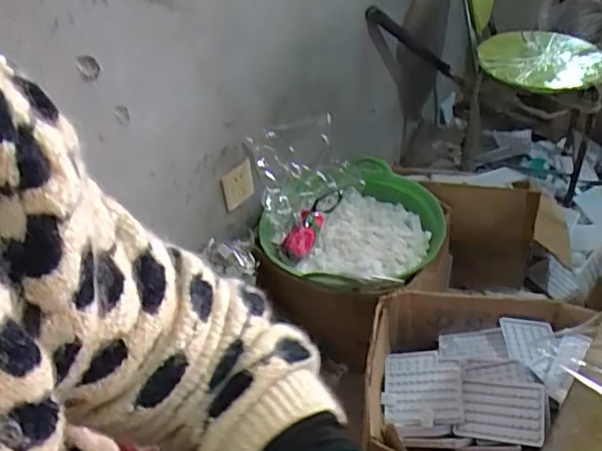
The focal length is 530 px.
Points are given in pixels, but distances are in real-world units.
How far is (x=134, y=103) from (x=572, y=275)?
3.675 feet

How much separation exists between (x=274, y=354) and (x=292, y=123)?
2.721 feet

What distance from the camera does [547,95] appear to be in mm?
1440

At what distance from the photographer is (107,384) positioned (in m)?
0.26

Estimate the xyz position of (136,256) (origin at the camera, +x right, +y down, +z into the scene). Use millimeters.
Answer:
(-85, 16, 275)

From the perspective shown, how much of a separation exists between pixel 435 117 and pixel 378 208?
108.2 cm

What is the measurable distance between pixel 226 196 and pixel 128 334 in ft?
2.88

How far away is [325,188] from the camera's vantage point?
121.2cm

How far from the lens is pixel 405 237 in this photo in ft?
3.85

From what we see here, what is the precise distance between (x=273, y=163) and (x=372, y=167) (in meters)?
0.27

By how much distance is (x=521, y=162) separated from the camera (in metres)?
1.76

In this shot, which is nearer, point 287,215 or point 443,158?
point 287,215

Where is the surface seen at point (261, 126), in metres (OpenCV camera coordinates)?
(-0.081, -0.204, 1.101)

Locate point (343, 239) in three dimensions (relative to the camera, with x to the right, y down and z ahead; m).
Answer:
(0.094, 0.030, 1.170)

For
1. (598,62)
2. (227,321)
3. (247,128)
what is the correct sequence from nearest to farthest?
(227,321) → (247,128) → (598,62)

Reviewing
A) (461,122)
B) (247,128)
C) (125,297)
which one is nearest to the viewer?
(125,297)

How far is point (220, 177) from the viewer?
1.10m

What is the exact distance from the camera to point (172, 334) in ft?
0.93

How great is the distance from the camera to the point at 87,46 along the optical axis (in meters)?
0.74

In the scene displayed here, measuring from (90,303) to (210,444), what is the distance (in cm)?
12.0

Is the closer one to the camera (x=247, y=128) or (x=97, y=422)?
(x=97, y=422)

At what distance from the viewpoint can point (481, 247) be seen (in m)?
1.28

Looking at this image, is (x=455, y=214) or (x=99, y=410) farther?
(x=455, y=214)
